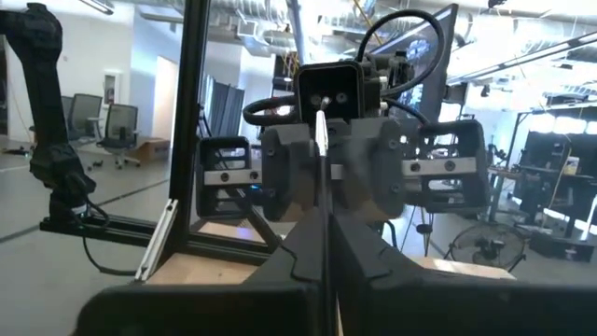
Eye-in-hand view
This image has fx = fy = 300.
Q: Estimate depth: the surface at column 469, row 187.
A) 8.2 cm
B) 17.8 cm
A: B
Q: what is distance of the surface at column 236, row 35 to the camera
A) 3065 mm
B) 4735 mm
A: B
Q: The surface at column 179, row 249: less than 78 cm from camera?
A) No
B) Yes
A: B
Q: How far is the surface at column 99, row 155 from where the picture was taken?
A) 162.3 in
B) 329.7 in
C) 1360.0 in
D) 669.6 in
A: A
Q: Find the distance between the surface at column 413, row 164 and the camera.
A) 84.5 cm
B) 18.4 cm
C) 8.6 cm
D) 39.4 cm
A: B
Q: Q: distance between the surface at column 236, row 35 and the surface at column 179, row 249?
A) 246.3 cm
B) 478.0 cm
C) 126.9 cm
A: B
